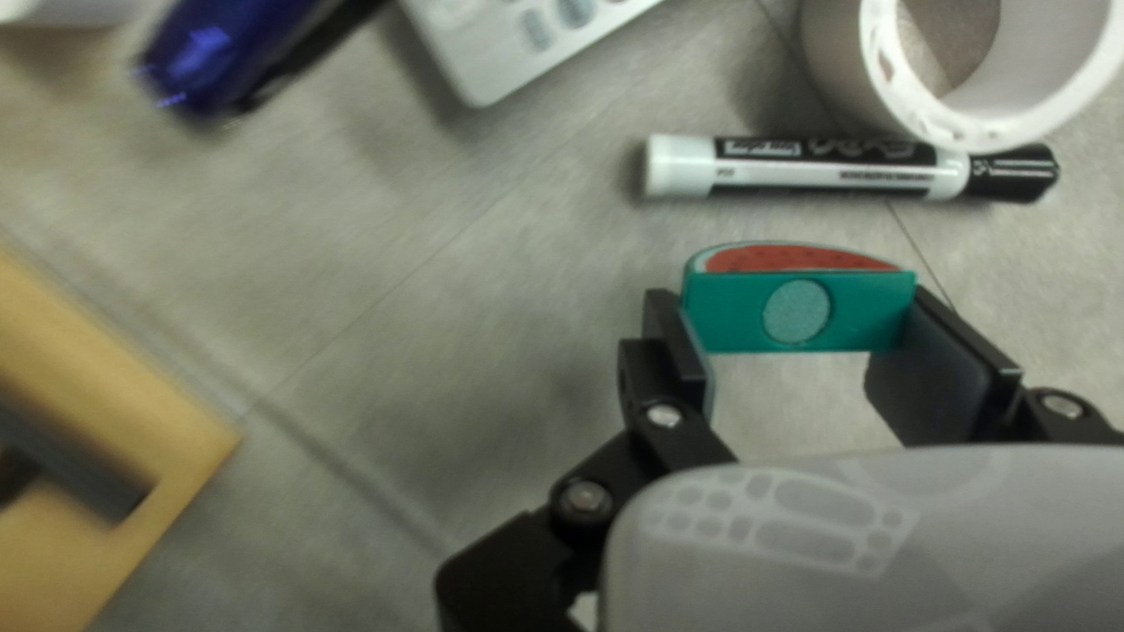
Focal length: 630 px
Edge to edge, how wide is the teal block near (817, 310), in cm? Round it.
2 centimetres

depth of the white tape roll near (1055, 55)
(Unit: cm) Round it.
15 centimetres

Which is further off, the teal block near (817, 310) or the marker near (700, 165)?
the marker

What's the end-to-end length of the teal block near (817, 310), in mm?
49 millimetres

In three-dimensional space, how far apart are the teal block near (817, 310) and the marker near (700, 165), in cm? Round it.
5 centimetres

